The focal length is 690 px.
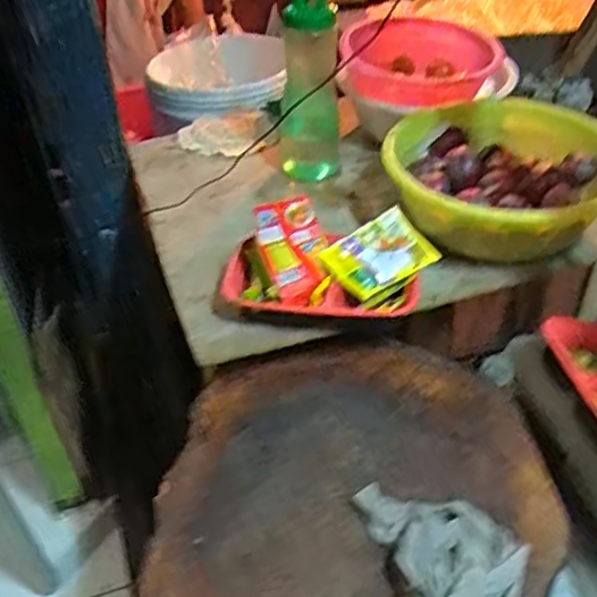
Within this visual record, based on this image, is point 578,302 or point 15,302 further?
point 15,302

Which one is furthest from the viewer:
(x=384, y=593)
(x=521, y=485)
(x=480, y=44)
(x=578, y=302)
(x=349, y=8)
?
(x=349, y=8)

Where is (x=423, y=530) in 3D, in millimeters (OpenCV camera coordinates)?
(112, 207, 625)

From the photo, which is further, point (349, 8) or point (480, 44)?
point (349, 8)

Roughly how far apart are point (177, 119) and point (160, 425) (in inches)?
25.12

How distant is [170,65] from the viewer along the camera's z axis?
54.72 inches

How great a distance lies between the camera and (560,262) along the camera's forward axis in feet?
2.838

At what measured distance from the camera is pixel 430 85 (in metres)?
1.032

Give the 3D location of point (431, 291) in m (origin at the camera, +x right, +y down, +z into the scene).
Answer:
(0.157, -0.009, 0.819)

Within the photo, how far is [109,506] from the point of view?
148.0 centimetres

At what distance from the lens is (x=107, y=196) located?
109.5cm

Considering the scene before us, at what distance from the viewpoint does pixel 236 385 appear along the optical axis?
78.0cm

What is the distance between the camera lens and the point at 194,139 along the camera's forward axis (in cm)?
112.3

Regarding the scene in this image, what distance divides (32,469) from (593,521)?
114.0cm

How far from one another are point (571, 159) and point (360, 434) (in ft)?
1.498

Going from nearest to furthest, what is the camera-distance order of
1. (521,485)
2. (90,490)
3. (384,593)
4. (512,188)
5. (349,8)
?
(384,593) → (521,485) → (512,188) → (90,490) → (349,8)

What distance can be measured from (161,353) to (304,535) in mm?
827

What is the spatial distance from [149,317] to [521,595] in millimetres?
930

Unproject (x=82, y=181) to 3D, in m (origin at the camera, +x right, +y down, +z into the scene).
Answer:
(-0.331, -0.180, 1.052)

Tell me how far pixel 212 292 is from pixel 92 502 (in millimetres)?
865

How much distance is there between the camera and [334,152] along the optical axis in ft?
3.434

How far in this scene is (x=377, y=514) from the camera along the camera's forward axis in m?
0.646

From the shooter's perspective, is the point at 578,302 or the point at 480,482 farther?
the point at 578,302
